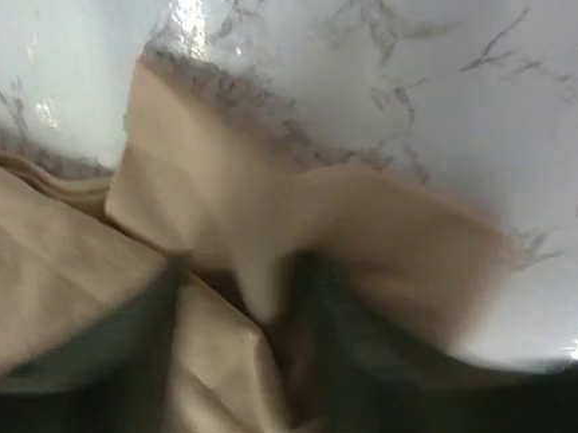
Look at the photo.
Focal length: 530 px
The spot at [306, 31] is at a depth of 118 mm.
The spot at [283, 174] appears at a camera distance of 124 mm.
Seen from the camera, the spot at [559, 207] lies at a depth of 133 mm.
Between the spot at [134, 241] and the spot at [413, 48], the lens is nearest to the spot at [413, 48].
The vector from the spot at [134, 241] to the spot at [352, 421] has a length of 70 mm.
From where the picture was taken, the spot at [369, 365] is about 90 mm away.
